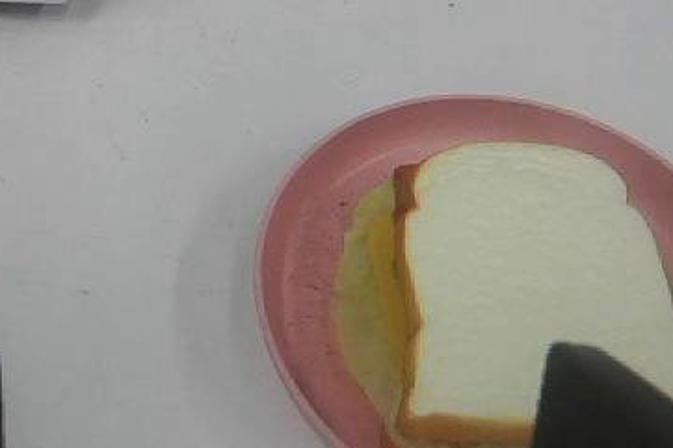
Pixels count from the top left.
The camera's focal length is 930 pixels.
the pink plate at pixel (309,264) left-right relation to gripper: Right.
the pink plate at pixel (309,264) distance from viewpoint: 418 mm.
